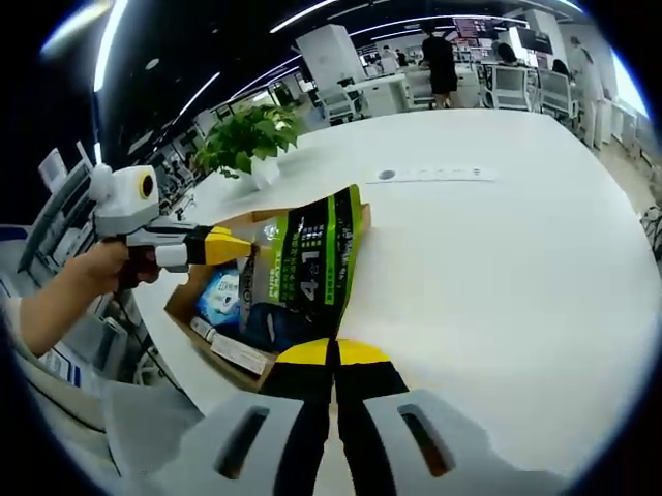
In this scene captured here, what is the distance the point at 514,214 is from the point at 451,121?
531mm

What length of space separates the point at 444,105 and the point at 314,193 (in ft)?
8.267

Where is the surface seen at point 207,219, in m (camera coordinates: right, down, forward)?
(-0.510, -0.102, 0.788)

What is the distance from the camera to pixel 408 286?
27.5cm

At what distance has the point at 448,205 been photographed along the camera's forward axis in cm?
34.6

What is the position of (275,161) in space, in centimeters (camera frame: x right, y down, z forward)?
(-20.8, -30.8, 75.2)

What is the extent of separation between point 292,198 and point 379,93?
9.112 feet

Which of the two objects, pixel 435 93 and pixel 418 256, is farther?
pixel 435 93

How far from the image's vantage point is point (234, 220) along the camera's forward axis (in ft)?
1.507

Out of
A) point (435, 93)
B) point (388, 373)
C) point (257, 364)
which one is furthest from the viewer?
point (435, 93)

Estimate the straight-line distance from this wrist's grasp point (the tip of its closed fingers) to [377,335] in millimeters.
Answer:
136

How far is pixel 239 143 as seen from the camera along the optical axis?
58.1 centimetres

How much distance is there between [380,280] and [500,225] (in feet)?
0.712

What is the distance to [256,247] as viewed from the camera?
197 mm

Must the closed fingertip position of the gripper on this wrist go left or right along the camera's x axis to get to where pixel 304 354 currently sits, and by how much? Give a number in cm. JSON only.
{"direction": "left", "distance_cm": 2.4}

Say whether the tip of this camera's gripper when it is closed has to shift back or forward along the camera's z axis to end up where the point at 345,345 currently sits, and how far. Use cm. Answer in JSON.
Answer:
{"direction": "back", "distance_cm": 3.0}

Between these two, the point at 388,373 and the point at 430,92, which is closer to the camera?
the point at 388,373

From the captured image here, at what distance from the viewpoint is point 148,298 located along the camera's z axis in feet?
1.863

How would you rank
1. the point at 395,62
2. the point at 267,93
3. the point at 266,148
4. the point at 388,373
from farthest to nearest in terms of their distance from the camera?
1. the point at 267,93
2. the point at 395,62
3. the point at 266,148
4. the point at 388,373

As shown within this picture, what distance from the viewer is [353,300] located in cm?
29.5

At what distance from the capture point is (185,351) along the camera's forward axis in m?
0.333

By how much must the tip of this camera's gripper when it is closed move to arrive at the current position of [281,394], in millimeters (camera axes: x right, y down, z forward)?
(-28, -4, -68)

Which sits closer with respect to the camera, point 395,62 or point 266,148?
point 266,148

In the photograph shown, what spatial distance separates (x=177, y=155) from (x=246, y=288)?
6.990m

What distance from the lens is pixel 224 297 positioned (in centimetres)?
34.4

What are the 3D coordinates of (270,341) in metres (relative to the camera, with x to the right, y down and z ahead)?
(-0.050, 0.080, 0.161)

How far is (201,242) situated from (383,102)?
3.159 meters
